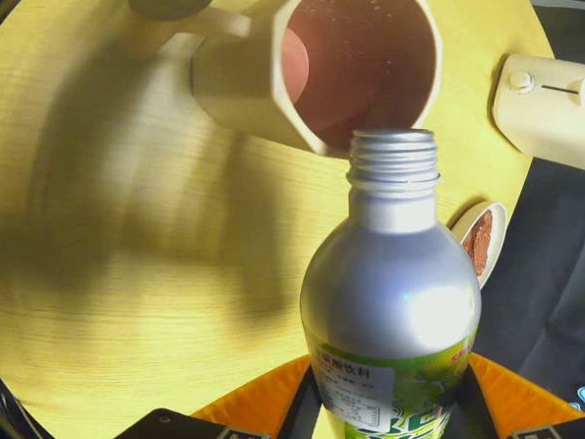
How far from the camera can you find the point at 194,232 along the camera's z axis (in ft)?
0.807

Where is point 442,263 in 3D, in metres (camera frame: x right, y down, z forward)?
(0.043, 0.015, 0.086)

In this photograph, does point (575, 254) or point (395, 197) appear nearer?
point (395, 197)

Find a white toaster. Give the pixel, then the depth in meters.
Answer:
(559, 109), 0.259 meters

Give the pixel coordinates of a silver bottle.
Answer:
(389, 296)

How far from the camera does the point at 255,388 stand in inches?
4.57

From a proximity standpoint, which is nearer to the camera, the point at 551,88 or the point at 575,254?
the point at 551,88

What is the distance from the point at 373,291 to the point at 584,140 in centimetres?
38.2

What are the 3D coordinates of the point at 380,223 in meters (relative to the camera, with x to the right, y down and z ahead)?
(0.025, 0.001, 0.090)

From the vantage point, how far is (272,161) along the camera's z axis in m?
0.254

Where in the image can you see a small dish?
[482, 238]

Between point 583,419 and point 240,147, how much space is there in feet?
0.860

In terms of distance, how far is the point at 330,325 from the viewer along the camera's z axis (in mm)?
92

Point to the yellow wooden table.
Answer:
[77, 237]

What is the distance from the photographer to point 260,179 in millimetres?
255

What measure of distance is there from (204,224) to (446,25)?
351 millimetres

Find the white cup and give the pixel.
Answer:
[318,60]

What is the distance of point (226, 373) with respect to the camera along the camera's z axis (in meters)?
0.314

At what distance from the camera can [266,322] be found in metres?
0.314

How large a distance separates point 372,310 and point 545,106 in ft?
1.242

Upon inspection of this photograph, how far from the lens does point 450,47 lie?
0.958 feet

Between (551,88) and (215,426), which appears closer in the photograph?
(215,426)
